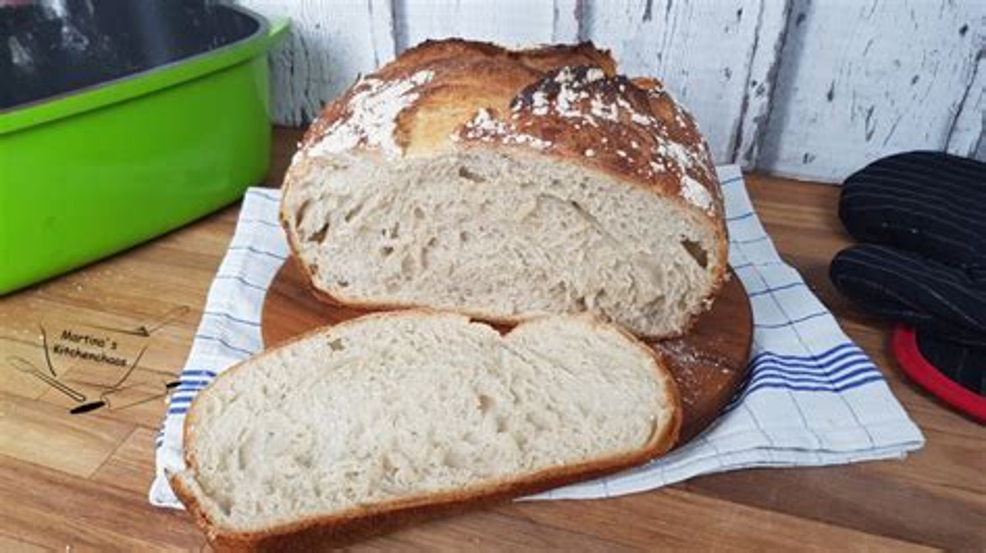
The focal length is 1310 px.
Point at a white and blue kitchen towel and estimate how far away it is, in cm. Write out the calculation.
Position in the image: (756, 429)
Edge pixels: (200, 329), (899, 404)
Apparent size = √((899 − 200)² + (404 − 329)²) = 703 px
Physical size ≈ 38.8 cm
Depth = focal length × physical size / apparent size = 1310 × 38.8 / 703 = 72.3 cm
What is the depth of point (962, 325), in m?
0.722
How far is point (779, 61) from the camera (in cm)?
91.1
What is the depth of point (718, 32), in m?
0.913
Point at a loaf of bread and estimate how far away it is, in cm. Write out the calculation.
Position in the image: (510, 190)
Edge pixels: (290, 169), (722, 211)
Apparent size = √((722 − 290)² + (211 − 169)²) = 434 px
Physical size ≈ 24.7 cm
Depth = focal length × physical size / apparent size = 1310 × 24.7 / 434 = 74.6 cm
